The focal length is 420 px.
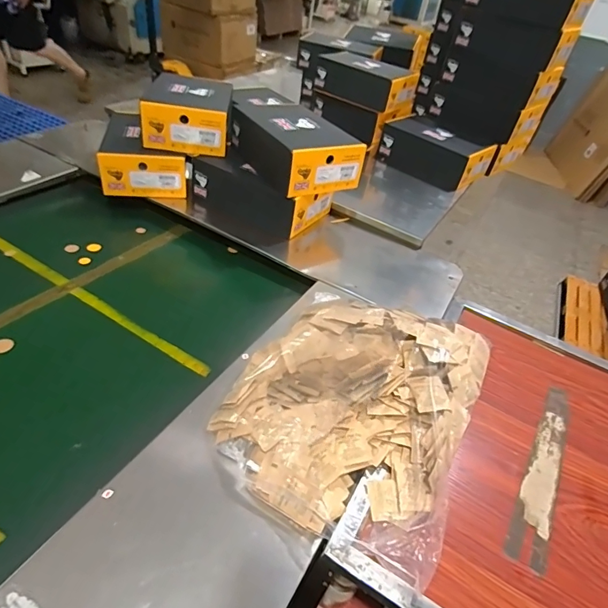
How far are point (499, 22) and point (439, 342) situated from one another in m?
1.17

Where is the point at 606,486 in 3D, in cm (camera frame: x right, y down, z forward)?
(44.6, 27.0, 62.5)

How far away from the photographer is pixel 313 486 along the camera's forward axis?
538mm

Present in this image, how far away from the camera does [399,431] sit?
1.981 ft

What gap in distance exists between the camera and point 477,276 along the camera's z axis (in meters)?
2.40

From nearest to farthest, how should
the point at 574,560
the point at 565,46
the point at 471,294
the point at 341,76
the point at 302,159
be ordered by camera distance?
1. the point at 574,560
2. the point at 302,159
3. the point at 565,46
4. the point at 341,76
5. the point at 471,294

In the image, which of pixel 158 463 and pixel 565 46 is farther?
pixel 565 46

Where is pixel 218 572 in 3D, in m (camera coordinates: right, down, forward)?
(-0.099, 0.310, 0.487)

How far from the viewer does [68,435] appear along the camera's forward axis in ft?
2.04

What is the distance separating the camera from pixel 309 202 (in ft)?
3.36

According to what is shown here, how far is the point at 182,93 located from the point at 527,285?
2060 millimetres

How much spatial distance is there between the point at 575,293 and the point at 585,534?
96.8cm

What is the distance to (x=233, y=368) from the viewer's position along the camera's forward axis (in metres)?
0.72

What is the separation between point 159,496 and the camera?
21.46 inches

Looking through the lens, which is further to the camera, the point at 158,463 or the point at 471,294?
the point at 471,294

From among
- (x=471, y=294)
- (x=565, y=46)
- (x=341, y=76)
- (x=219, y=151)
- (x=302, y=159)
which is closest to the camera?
(x=302, y=159)

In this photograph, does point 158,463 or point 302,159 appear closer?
point 158,463

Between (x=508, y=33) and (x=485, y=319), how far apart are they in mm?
981

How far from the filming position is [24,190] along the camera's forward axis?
1.11 metres

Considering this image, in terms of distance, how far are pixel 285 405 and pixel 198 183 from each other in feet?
2.31

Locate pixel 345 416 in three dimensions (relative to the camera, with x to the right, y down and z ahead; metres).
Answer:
(0.060, 0.162, 0.610)

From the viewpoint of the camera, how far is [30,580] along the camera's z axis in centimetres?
46.5

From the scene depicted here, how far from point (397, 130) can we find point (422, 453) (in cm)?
113.4
